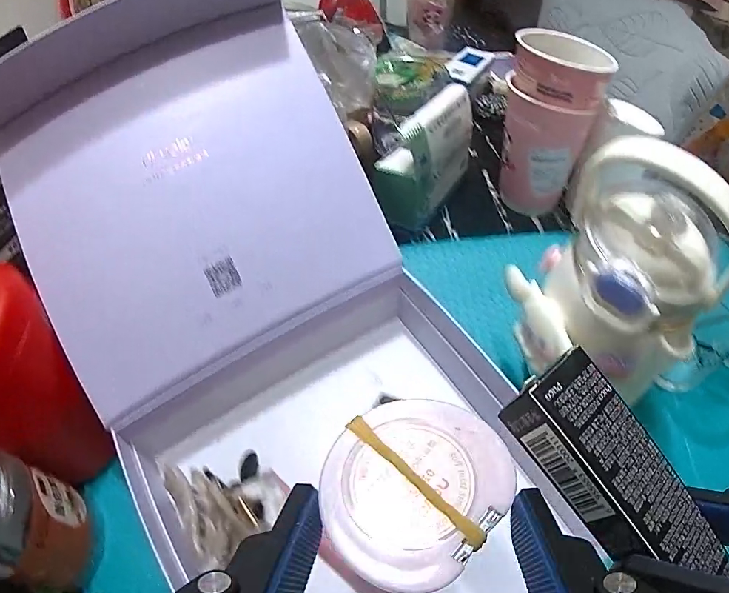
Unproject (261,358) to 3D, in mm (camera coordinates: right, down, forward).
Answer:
(-66, 38, 284)

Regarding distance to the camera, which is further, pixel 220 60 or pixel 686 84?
pixel 686 84

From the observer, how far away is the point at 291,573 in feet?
0.27

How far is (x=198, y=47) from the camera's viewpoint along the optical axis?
26.4 centimetres

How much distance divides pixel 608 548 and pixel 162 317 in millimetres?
252

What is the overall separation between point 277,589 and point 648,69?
2.267 feet

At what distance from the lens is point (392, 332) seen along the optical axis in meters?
0.34

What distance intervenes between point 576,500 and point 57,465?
0.31m

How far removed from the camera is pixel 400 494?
108 millimetres

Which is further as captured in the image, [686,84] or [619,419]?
[686,84]

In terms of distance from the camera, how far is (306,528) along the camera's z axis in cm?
9.7

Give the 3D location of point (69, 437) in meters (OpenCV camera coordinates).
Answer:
(-0.198, 0.082, 0.245)

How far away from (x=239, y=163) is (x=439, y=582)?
0.831 feet

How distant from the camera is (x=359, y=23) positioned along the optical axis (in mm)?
616

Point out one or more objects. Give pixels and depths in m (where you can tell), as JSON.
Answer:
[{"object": "round pink-white compact", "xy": [417, 494], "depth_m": 0.108}, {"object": "open lavender box", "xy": [458, 357], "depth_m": 0.287}, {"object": "pink tube", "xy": [373, 591]}, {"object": "hair clip", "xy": [206, 506], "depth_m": 0.221}, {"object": "red canister", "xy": [7, 365]}]

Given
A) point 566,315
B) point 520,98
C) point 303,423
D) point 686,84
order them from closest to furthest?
1. point 566,315
2. point 303,423
3. point 520,98
4. point 686,84

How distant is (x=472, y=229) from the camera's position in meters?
0.42

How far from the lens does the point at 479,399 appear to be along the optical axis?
284mm
